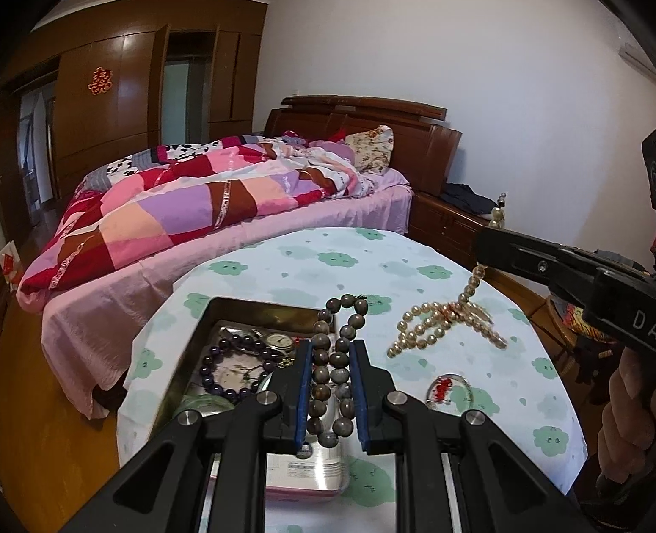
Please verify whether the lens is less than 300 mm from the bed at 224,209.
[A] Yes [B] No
[B]
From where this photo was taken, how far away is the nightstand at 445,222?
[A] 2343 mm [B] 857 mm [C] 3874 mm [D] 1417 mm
[D]
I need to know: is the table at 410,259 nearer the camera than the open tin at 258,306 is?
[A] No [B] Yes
[A]
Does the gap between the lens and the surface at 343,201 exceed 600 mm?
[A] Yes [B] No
[A]
